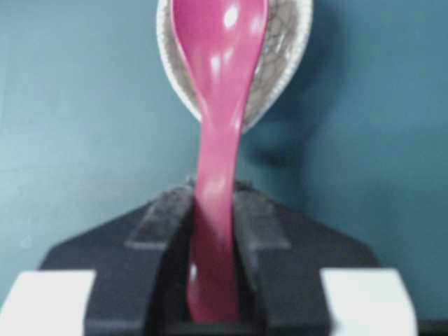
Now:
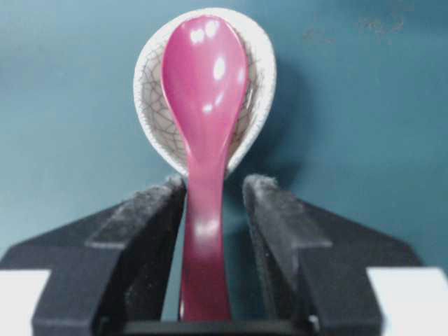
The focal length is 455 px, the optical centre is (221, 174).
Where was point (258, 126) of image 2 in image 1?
[285, 80]
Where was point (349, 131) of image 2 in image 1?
[379, 90]
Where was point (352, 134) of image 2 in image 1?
[381, 93]
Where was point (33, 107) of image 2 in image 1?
[50, 18]
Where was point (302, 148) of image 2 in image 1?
[326, 102]
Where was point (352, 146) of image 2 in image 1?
[379, 107]
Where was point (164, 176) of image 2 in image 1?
[182, 114]
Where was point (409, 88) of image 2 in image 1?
out of view
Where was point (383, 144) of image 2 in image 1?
[412, 109]
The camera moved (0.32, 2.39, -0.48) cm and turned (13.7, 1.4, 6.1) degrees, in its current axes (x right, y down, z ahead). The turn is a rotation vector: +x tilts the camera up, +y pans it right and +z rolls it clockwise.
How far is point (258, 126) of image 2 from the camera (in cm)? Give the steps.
Same point in image 1: (285, 80)
Lens distortion: small
Corrected for the turn = (285, 80) rotated by (-13.7, -1.4, -6.1) degrees = (268, 185)
Shift in y = 185 − 126 = 59 px
Pixels from centre = 185 − 174 = 11 px
Depth = (focal length × move down − pixels from centre × move ahead) ÷ shift = (455 × 2.39 − 11 × (-0.48)) ÷ 59 = (1087.45 − (-5.28)) ÷ 59 = 1092.73 ÷ 59 = 18.5 cm
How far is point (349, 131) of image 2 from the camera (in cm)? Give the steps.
Same point in image 1: (379, 90)
Lens distortion: small
Corrected for the turn = (379, 90) rotated by (-13.7, -1.4, -6.1) degrees = (360, 185)
Shift in y = 185 − 131 = 54 px
Pixels from centre = 185 − 174 = 11 px
Depth = (focal length × move down − pixels from centre × move ahead) ÷ shift = (455 × 2.39 − 11 × (-0.48)) ÷ 54 = (1087.45 − (-5.28)) ÷ 54 = 1092.73 ÷ 54 = 20.2 cm
